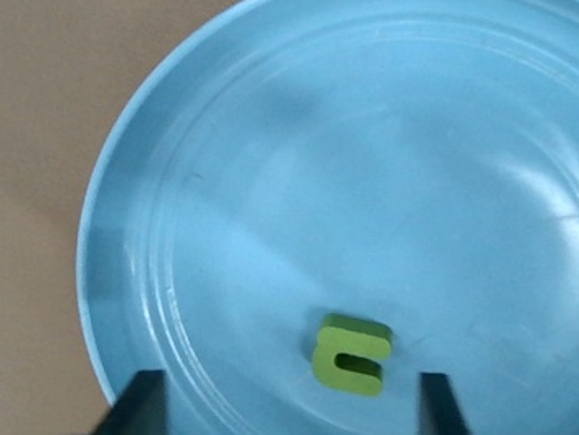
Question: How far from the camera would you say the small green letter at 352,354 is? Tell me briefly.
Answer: 204 mm, roughly.

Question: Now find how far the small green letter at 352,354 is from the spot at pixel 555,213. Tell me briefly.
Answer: 77 mm or so.

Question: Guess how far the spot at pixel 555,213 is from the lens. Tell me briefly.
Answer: 184 mm, roughly.

